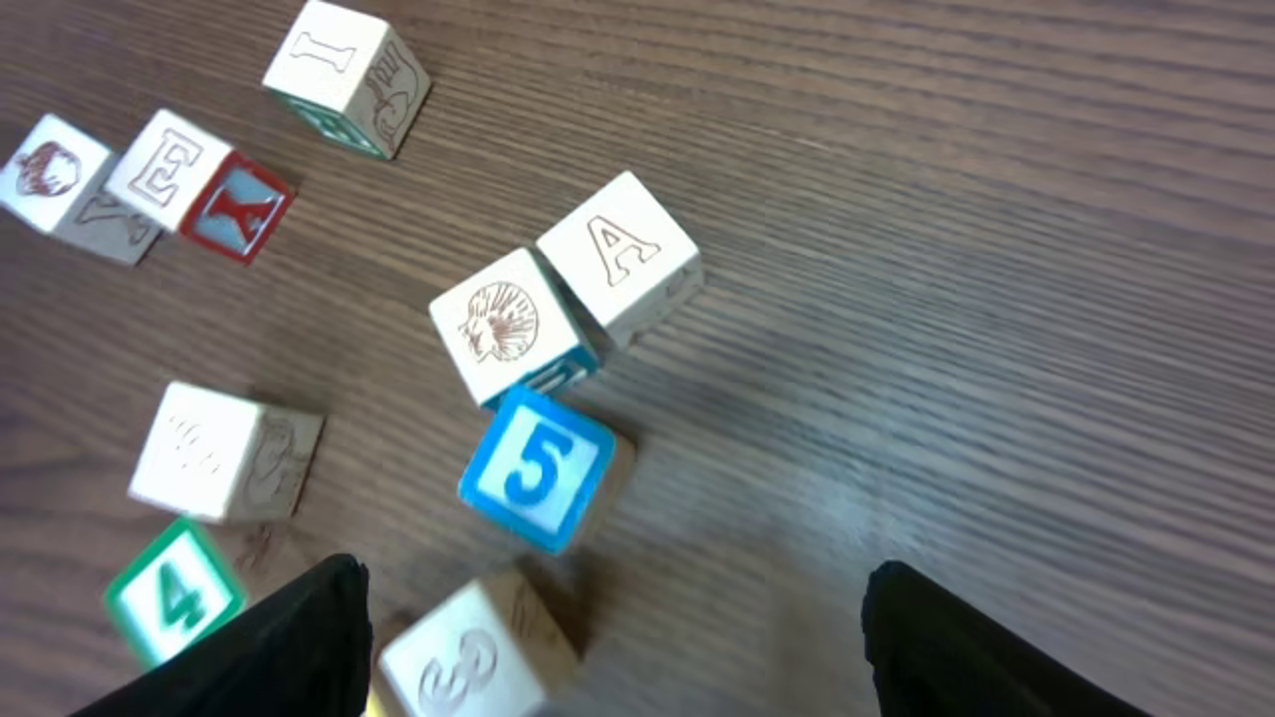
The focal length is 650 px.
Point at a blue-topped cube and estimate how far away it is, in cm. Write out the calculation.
Position in the image: (546, 471)
Endpoints: (516, 530), (577, 413)
Apparent span = sqrt((577 - 516)^2 + (530 - 413)^2) = 132 px
True span ≈ 3.0 cm
Distance from the camera = focal length * true span / apparent span = 650 * 3.0 / 132 = 14.8 cm
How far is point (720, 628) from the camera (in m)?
0.17
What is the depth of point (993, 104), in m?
0.19
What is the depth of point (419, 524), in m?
0.18
